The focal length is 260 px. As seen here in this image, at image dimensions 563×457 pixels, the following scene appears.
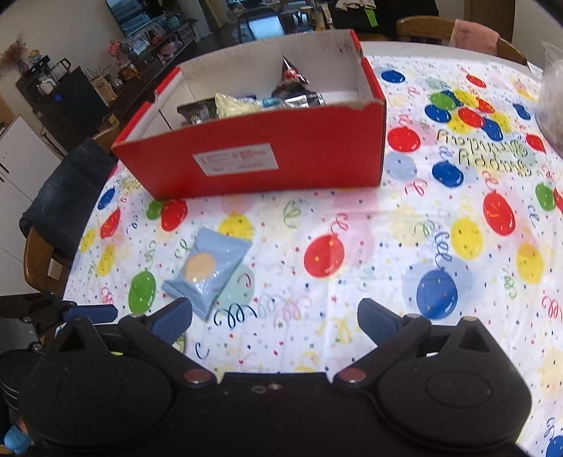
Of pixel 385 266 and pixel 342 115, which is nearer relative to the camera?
pixel 342 115

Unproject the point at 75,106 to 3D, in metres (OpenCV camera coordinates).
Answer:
(-1.667, -1.102, 1.476)

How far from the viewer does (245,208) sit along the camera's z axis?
0.927 ft

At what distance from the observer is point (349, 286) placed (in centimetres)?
21.6

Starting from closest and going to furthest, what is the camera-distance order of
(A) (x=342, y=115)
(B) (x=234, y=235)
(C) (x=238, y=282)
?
(A) (x=342, y=115) < (C) (x=238, y=282) < (B) (x=234, y=235)

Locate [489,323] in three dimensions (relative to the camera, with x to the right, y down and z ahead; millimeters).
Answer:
(183, 72, 162)

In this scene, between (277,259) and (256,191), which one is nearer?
(277,259)

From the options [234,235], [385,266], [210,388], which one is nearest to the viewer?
[210,388]

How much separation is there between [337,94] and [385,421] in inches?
16.35

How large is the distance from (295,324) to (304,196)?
130 mm

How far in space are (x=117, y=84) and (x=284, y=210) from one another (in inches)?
116.54

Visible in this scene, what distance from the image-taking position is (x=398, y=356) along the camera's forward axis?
0.209ft

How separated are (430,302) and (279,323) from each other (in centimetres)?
13.1

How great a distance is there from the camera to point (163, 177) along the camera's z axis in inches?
11.02

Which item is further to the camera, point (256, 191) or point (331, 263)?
point (256, 191)

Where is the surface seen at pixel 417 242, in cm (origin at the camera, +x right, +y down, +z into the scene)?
(13.0, 0.3, 21.7)

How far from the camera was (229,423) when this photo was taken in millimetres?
42

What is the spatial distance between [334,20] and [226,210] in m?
1.838

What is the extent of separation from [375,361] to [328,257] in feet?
0.572

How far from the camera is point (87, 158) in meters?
0.494

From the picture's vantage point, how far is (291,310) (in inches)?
8.64

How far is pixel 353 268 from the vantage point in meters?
0.223

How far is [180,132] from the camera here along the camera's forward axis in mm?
212
